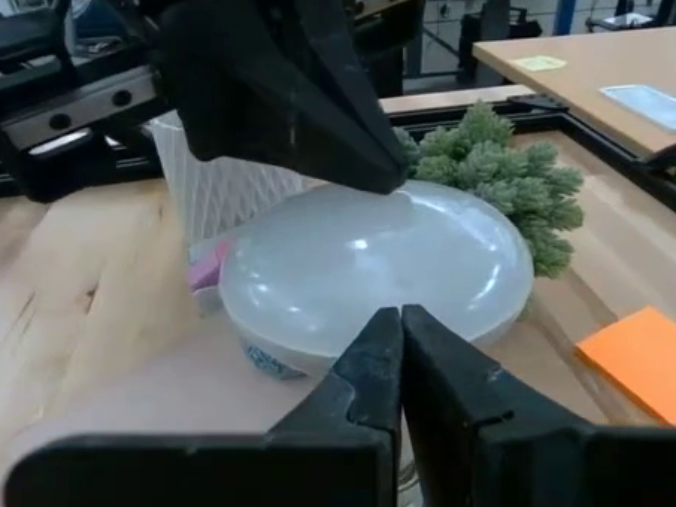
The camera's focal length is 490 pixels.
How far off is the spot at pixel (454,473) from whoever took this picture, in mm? 67 millimeters.
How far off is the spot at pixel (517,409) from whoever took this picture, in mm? 62 millimeters.
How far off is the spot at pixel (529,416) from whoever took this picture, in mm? 60 millimeters.
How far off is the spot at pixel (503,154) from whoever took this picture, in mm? 274 millimeters.
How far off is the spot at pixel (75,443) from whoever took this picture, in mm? 35 millimeters.
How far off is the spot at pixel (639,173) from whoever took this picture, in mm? 482 millimeters.
